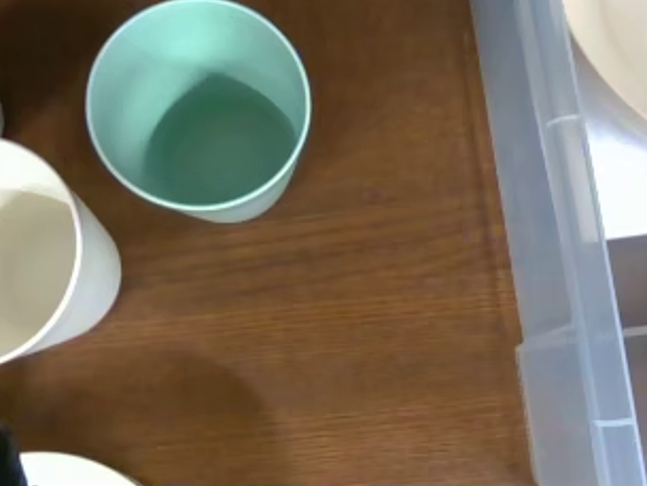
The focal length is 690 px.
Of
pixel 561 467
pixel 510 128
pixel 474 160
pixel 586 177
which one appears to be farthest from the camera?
pixel 474 160

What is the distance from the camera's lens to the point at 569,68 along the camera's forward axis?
0.607ft

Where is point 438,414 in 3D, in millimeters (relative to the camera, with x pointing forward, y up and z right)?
(304, -76, 51)

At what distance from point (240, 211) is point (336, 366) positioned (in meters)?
0.090

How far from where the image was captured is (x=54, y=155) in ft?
1.065

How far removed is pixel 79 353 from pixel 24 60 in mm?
141

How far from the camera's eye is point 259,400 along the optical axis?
306 millimetres

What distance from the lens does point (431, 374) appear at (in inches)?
12.09

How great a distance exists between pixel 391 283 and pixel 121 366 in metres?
0.124

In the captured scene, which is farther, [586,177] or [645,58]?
[645,58]

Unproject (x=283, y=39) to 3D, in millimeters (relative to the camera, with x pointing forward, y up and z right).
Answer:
(239, 71, -14)

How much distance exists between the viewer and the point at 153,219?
31.9 cm

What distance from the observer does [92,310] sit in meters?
0.272

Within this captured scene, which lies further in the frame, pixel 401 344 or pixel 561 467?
pixel 401 344

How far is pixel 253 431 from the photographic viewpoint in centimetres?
30.4

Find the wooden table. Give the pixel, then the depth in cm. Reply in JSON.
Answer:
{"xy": [361, 368], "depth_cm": 30.8}

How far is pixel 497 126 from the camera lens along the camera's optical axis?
1.032 ft

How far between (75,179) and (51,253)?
1.41 inches
